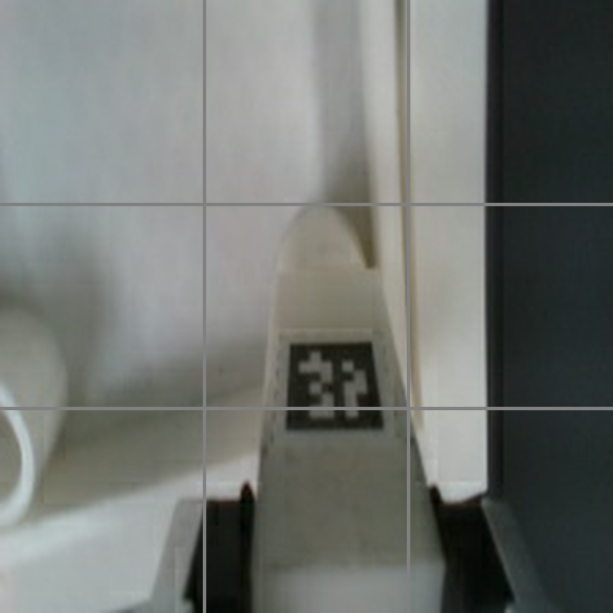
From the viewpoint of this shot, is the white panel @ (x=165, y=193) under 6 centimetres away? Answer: No.
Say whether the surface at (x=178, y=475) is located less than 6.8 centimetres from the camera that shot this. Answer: No.
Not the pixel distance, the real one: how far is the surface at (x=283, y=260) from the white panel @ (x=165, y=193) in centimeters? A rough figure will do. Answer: About 4 centimetres.
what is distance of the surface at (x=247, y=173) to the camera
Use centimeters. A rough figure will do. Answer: About 15 centimetres.
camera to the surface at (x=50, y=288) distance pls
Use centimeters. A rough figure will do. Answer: About 16 centimetres.
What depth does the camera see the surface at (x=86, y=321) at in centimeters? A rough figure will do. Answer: About 16 centimetres.
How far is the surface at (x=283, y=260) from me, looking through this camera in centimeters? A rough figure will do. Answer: About 15 centimetres.
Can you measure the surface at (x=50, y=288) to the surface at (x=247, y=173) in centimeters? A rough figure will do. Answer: About 8 centimetres.
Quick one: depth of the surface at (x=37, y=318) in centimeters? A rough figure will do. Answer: About 16 centimetres.
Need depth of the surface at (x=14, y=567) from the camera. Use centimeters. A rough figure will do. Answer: About 16 centimetres.
